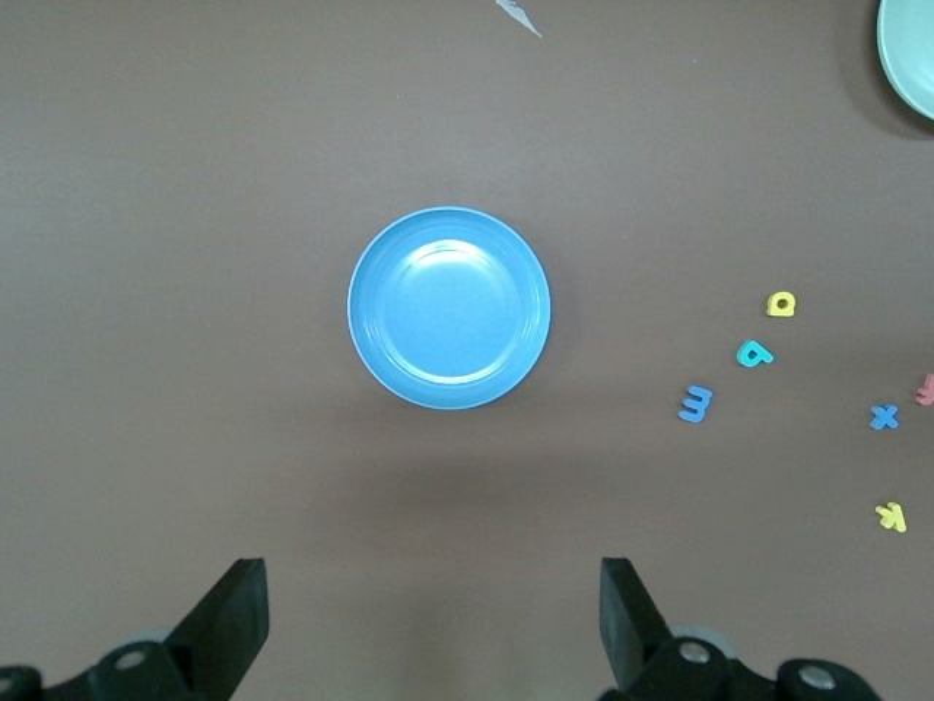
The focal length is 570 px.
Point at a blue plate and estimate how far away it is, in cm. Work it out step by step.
Location: (450, 307)
Edges: (346, 308), (550, 308)
Span in pixels = 550 - 346 = 204 px
True span: about 19.8 cm
Depth = focal length * true span / span in pixels = 570 * 19.8 / 204 = 55.3 cm
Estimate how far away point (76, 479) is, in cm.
61.0
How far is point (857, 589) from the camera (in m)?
0.615
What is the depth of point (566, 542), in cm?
61.1
